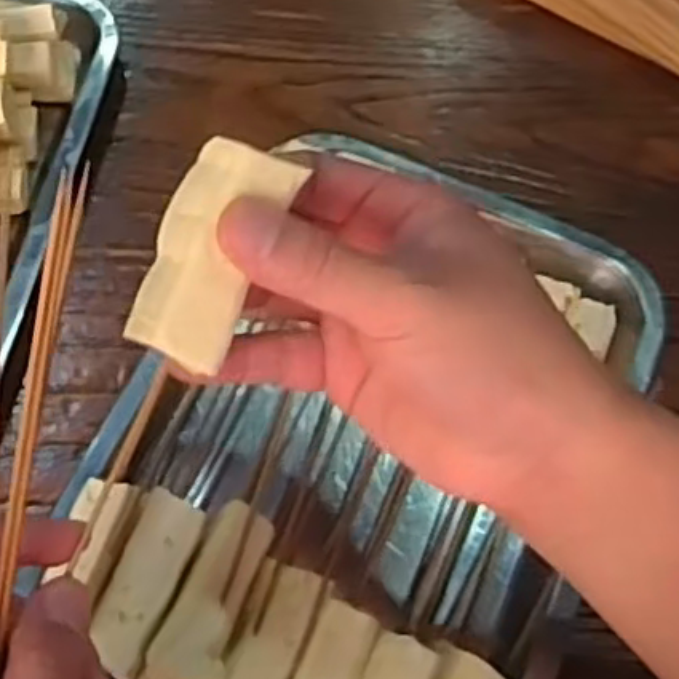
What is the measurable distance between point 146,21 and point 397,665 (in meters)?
0.384

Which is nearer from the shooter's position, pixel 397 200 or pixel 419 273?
pixel 419 273

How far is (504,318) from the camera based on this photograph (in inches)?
12.12

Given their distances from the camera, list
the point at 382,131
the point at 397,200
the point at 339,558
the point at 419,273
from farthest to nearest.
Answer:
1. the point at 382,131
2. the point at 339,558
3. the point at 397,200
4. the point at 419,273

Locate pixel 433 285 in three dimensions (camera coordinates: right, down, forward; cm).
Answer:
(2.7, -1.7, 30.8)

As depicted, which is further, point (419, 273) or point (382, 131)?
point (382, 131)

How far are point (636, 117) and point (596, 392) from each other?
318mm

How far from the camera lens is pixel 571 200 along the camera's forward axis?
1.820 ft

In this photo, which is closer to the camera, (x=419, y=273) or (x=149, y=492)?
(x=419, y=273)

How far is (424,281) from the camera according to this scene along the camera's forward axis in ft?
1.008

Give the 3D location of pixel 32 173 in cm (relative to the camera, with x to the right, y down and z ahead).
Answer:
(-16.3, -8.9, 51.7)

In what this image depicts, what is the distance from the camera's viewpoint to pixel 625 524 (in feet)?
1.060

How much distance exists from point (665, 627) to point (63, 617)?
0.634 ft

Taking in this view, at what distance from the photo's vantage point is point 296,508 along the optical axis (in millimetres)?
457

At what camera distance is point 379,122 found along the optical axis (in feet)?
1.843

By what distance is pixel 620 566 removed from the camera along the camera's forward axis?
339 mm

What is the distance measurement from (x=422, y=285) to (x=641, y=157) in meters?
0.313

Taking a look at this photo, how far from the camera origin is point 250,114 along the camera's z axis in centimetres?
55.1

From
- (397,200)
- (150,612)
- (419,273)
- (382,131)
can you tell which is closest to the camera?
(419,273)

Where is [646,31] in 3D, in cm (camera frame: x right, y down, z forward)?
(16.8, -17.1, 57.2)

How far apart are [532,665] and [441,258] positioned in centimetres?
19.8

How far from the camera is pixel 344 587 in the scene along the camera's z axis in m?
0.462

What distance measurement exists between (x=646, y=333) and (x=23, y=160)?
322 mm
